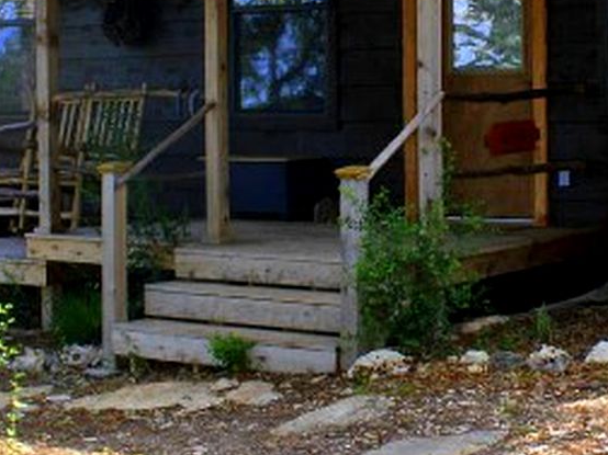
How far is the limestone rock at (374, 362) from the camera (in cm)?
655.1
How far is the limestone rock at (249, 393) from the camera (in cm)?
653.5
